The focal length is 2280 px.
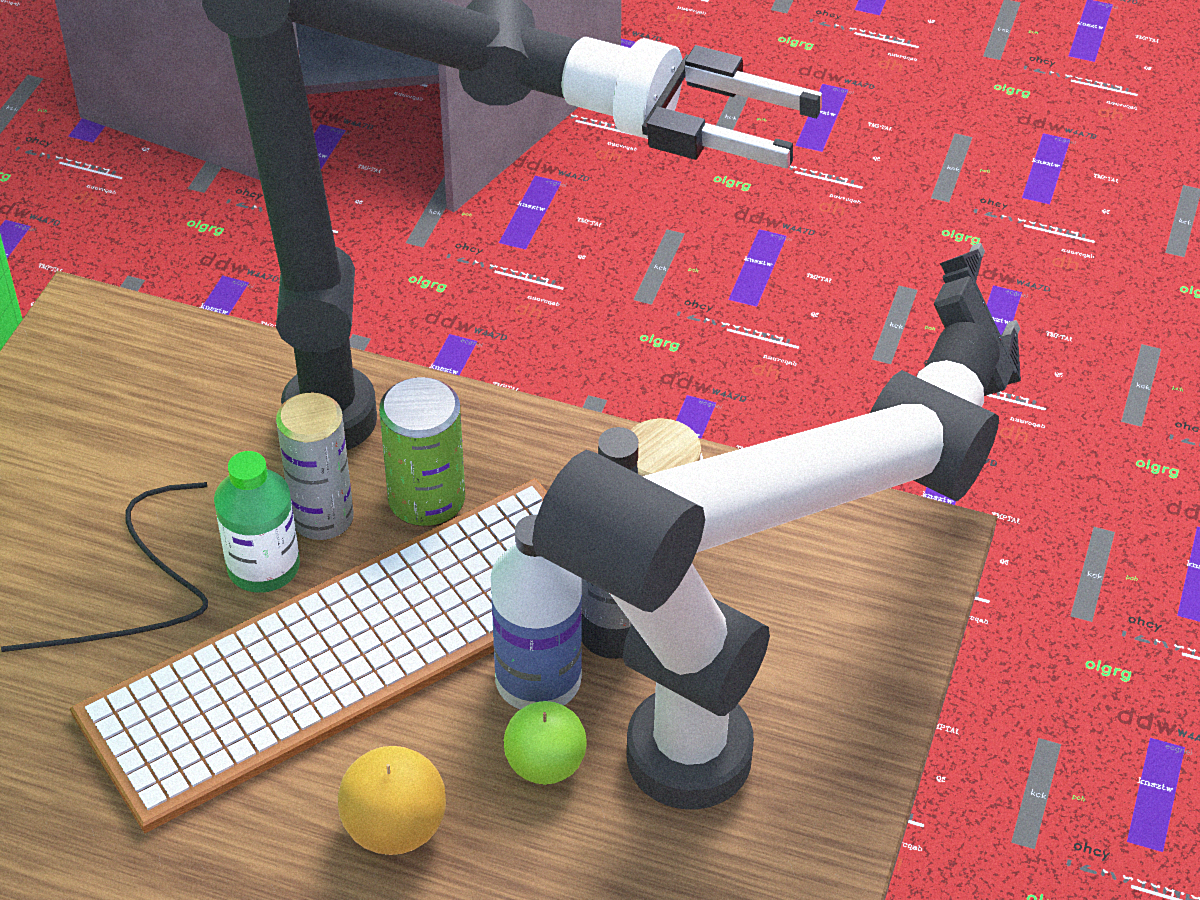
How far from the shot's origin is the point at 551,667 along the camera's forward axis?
1766 mm

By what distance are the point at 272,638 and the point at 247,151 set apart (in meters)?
1.700

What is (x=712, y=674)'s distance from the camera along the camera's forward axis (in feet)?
5.333

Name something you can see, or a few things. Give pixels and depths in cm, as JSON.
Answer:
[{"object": "bottle", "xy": [535, 624], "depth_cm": 172.1}]

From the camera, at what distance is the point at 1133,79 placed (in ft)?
11.851

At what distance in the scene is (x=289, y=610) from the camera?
6.076 ft

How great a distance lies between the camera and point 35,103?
11.660 ft

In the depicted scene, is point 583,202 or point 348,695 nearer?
point 348,695

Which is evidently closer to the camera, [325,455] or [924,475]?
[924,475]

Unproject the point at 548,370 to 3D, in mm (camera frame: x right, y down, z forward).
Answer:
(-72, -111, 3188)

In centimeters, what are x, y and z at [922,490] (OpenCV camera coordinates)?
(43.1, 5.4, 304.9)

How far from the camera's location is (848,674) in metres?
1.835

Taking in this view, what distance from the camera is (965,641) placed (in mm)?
2885

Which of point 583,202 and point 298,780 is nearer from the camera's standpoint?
point 298,780

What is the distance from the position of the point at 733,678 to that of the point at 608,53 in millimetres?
513

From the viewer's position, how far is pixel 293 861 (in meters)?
1.718

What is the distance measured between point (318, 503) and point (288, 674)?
152mm

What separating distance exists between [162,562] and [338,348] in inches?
9.09
